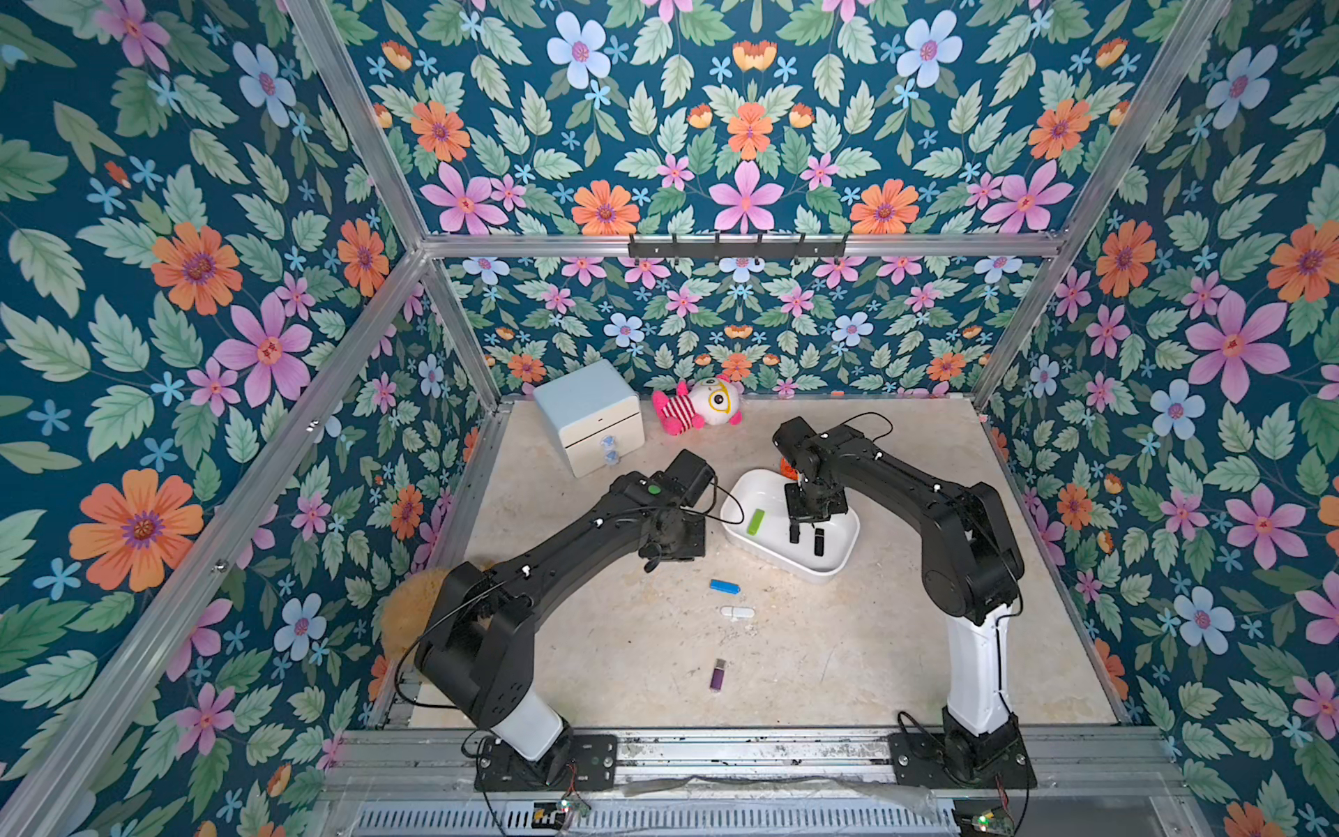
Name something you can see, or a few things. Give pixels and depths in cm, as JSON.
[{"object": "white pink fish plush", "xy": [701, 403], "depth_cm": 111.9}, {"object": "black hook rail", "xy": [717, 250], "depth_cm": 94.1}, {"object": "purple usb drive", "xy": [716, 681], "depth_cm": 82.8}]
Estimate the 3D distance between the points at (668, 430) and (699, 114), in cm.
58.7
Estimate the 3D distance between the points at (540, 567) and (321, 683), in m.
0.532
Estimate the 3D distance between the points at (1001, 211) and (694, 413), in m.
0.692
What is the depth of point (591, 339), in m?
1.144
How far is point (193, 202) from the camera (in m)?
0.564
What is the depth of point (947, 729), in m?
0.693
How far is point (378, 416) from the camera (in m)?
0.887
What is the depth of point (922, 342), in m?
1.154
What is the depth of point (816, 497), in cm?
82.1
